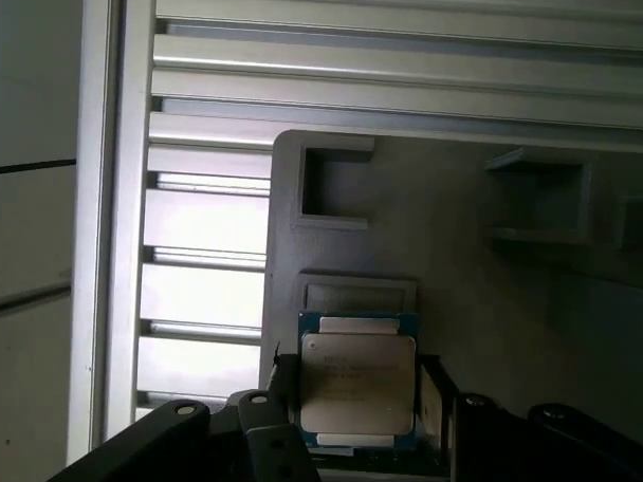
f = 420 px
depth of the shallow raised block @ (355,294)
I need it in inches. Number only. 8.0
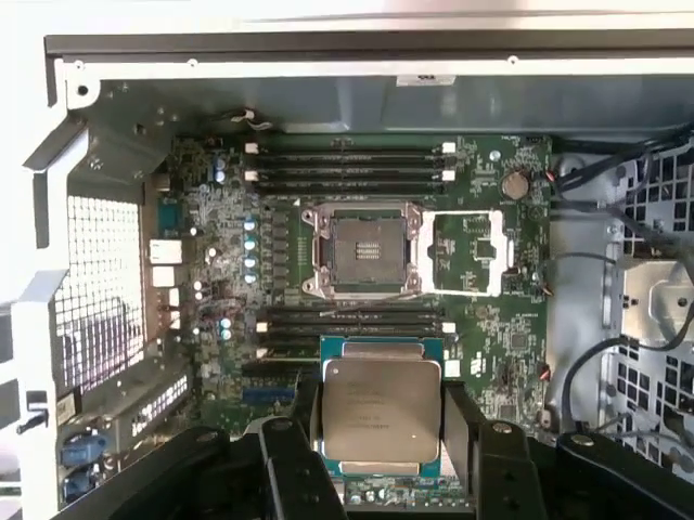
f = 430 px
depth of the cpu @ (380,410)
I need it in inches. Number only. 6.1
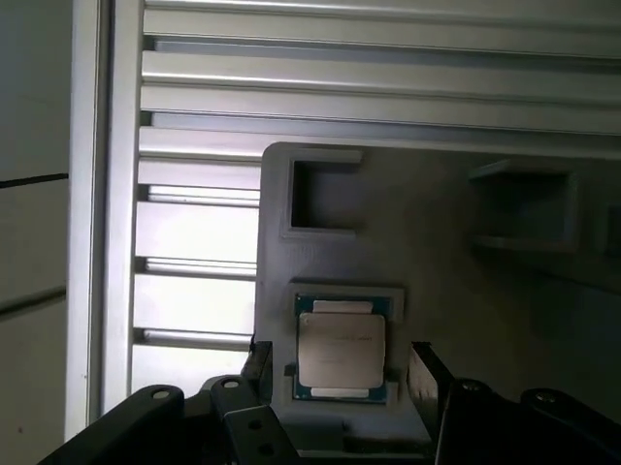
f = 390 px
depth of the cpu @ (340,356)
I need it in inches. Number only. 7.4
